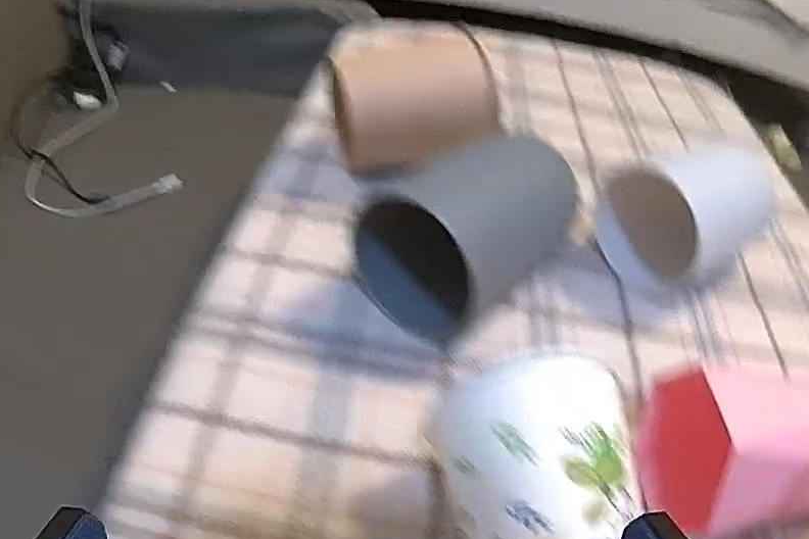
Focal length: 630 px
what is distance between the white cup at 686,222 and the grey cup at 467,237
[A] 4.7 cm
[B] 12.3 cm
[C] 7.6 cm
B

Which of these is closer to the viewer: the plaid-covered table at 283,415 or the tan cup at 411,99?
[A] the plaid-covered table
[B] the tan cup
A

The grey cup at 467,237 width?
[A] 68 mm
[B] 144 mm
A

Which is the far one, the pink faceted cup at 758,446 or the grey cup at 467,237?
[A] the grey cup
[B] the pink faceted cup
A

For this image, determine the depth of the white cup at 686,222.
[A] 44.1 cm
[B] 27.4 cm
B

